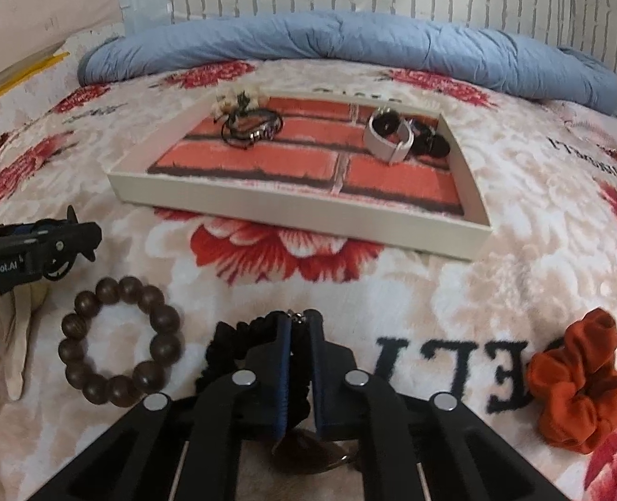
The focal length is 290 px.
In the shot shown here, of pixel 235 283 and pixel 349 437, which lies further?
pixel 235 283

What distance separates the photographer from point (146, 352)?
5.68 inches

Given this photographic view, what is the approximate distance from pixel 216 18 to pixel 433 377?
111.9 cm

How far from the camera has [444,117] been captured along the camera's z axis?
1.029 ft

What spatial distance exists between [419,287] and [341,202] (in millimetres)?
77

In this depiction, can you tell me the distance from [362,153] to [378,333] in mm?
204

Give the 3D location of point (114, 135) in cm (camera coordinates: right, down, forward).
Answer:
(-31.6, -18.9, 36.6)

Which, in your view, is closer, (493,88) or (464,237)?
(464,237)

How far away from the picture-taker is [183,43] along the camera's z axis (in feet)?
2.165

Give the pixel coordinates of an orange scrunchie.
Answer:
(578, 389)

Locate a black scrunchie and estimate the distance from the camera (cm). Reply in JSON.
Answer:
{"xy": [227, 352], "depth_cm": 13.6}

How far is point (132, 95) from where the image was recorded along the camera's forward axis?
0.552 m

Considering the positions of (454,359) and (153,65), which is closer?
(454,359)

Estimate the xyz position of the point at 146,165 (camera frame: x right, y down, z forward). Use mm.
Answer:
(-176, -93, 268)

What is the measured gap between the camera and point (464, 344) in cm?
15.0

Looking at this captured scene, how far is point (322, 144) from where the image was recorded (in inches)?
12.03

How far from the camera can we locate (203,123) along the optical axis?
349 mm

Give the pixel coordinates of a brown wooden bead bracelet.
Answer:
(122,347)

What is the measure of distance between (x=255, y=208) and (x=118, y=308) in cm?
12.3

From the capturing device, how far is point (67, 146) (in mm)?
367
